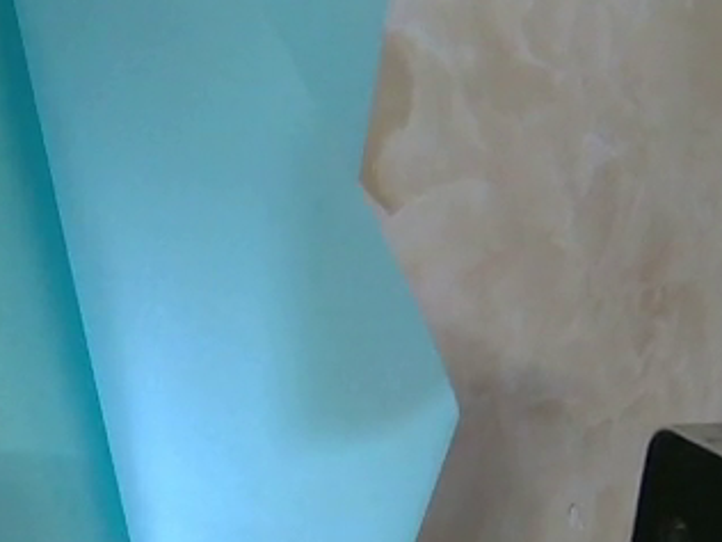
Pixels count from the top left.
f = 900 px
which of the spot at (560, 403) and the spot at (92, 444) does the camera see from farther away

The spot at (560, 403)

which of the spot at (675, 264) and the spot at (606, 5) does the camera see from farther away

The spot at (675, 264)

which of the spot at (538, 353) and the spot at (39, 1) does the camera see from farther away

The spot at (538, 353)

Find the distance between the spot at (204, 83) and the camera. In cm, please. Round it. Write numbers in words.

Eleven centimetres

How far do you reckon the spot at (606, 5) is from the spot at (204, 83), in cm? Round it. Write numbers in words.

Fourteen centimetres

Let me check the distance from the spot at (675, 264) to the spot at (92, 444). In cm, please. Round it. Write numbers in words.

Twenty-two centimetres

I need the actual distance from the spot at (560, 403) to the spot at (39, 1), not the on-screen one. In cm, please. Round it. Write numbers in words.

Eighteen centimetres

